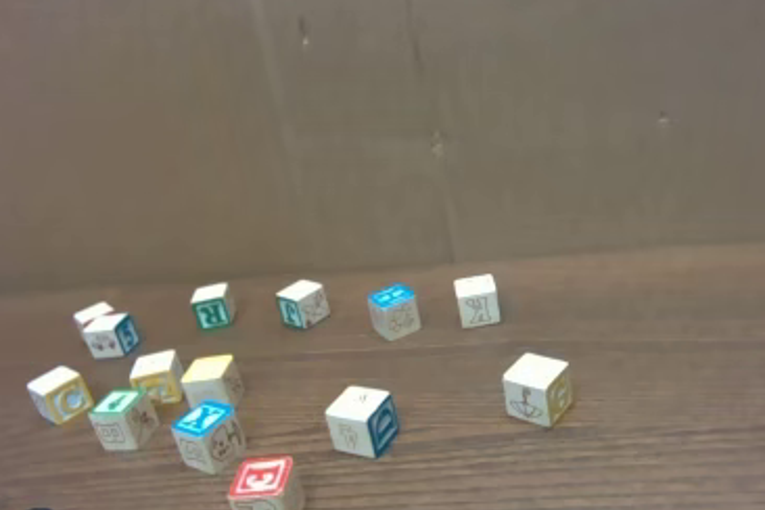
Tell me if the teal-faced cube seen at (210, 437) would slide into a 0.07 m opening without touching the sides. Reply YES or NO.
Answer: YES
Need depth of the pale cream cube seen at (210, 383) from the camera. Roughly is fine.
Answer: Roughly 0.47 m from the viewpoint.
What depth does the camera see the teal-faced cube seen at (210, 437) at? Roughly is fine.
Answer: Close to 0.41 m.
